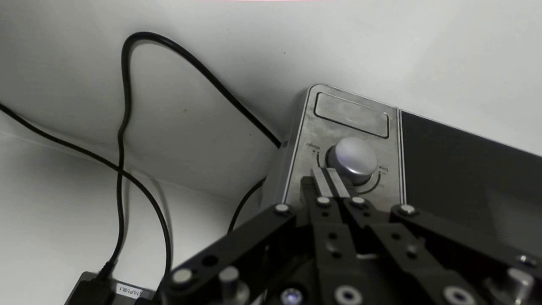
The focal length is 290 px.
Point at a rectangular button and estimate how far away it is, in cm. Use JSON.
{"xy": [335, 109], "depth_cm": 22.6}
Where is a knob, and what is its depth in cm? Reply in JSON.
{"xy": [352, 159], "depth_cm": 18.8}
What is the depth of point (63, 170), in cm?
46.5
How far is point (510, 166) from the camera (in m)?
0.234
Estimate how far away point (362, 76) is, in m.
0.245
